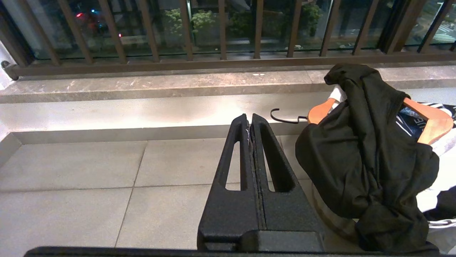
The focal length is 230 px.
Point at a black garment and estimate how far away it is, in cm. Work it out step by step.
Position in the image: (359, 154)
Opposite edges: (338, 105), (425, 240)
Apparent span = sqrt((425 - 338)^2 + (240 - 105)^2) = 161 px
Real span ≈ 32.5 cm
Distance from the camera = focal length * real span / apparent span = 230 * 32.5 / 161 = 46.4 cm
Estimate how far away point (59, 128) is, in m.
0.972
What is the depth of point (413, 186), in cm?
43.1
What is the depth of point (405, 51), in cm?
90.2
